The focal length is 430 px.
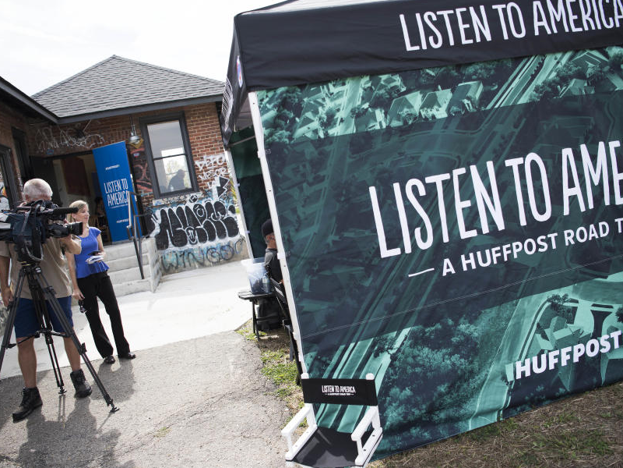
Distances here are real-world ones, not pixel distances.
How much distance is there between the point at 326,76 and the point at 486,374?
210 cm

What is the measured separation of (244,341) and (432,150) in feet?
10.6

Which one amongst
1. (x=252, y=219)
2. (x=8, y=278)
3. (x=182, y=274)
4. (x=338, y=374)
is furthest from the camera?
(x=182, y=274)

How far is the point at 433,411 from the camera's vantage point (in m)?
2.69

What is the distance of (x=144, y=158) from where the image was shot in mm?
10626

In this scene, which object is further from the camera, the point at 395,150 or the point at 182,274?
the point at 182,274

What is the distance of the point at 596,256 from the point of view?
2966 mm

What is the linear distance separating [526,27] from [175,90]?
947cm

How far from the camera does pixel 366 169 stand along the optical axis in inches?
103

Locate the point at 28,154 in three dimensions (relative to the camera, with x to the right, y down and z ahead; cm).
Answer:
(-650, -182, 992)

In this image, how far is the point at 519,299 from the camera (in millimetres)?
2832

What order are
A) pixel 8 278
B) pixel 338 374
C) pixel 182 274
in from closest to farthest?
pixel 338 374 → pixel 8 278 → pixel 182 274

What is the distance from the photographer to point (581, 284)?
293cm

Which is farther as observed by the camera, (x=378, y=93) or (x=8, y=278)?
(x=8, y=278)

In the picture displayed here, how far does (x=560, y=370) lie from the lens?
2.89m

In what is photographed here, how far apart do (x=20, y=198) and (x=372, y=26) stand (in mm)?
8717

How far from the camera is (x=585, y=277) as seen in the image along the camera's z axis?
9.66 feet

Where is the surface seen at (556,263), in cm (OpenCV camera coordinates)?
(163, 19, 289)

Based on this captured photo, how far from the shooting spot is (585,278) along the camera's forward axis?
9.66 feet

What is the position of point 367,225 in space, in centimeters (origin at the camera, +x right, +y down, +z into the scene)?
(33, -5, 261)

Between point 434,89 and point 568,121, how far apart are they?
3.26 feet

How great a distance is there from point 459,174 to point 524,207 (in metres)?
0.51

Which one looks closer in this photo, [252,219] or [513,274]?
[513,274]
